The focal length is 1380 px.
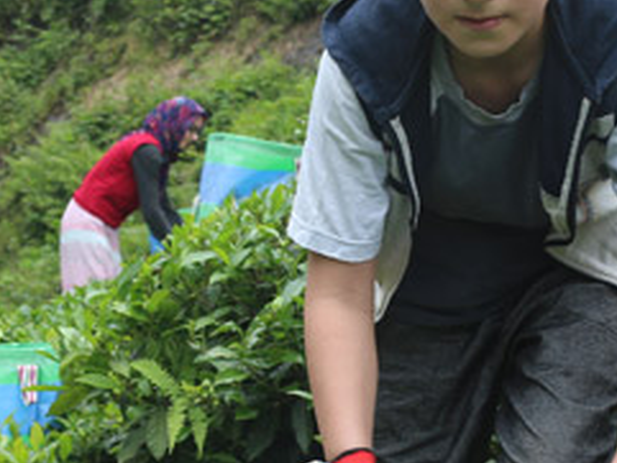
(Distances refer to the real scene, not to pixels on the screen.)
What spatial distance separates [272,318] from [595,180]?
3.21 feet

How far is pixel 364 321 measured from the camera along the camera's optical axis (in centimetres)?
281

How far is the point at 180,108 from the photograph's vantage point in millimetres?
7947

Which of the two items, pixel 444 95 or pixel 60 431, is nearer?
pixel 444 95

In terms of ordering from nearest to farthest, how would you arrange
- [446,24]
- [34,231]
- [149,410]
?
[446,24], [149,410], [34,231]

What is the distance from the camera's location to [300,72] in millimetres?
15520

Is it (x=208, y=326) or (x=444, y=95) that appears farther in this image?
(x=208, y=326)

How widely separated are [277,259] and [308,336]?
910 mm

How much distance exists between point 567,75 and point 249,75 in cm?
1313

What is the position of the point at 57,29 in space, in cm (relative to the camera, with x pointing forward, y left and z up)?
(1963, 353, 284)

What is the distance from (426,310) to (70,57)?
1659 centimetres

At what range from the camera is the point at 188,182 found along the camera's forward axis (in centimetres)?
1410

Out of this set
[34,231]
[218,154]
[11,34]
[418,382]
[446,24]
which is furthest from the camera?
[11,34]

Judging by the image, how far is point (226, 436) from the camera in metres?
3.62

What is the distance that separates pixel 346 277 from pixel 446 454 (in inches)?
20.6

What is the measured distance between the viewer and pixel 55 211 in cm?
1558

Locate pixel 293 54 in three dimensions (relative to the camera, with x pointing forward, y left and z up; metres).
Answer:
(16.10, 0.18, 2.03)

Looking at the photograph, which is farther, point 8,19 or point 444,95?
point 8,19

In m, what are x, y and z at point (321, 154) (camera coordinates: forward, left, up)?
(2.80, -0.03, 0.15)

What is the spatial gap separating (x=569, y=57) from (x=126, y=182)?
5.61 m

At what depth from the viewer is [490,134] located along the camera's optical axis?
110 inches

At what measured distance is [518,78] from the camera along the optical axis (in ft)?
9.05

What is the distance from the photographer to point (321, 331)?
277 centimetres
